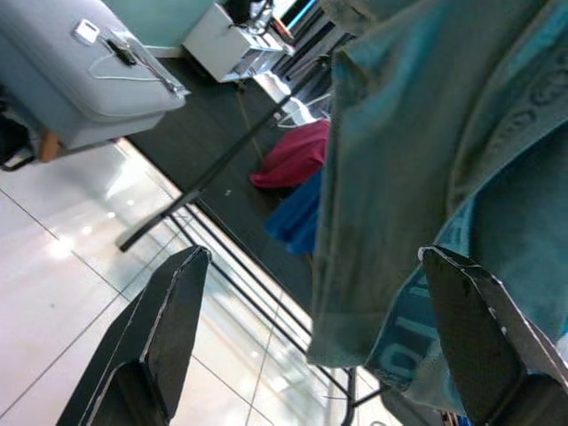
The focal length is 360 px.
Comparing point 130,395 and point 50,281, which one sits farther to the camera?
point 50,281

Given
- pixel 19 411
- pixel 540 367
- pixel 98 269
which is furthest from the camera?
pixel 98 269

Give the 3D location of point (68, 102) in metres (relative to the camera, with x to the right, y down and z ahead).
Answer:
(-0.561, -0.282, 0.924)

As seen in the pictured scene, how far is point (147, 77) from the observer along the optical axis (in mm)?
1158

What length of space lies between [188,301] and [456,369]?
0.069 meters

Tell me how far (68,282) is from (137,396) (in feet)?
3.299

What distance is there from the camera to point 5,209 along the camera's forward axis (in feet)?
2.961

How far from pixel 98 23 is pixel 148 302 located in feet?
4.352

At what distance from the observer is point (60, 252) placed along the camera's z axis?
0.941m

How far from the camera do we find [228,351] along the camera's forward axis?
117.1 cm

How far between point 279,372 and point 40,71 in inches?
45.97

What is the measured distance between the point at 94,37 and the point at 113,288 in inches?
28.21

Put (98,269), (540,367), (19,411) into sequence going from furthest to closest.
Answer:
(98,269) → (19,411) → (540,367)

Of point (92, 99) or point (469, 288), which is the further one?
point (92, 99)

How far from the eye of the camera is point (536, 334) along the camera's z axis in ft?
0.232

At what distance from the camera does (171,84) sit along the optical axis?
4.122ft

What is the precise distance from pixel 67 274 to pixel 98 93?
47.2 centimetres

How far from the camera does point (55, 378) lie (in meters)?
0.771

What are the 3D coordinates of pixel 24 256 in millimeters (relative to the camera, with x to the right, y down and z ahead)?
(-638, 108, 871)

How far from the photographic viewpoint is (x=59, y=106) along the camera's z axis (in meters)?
0.939

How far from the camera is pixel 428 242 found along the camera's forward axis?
14.3cm

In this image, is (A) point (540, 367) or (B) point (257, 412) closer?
(A) point (540, 367)

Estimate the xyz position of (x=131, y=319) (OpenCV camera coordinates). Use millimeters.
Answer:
(-32, 22, 74)
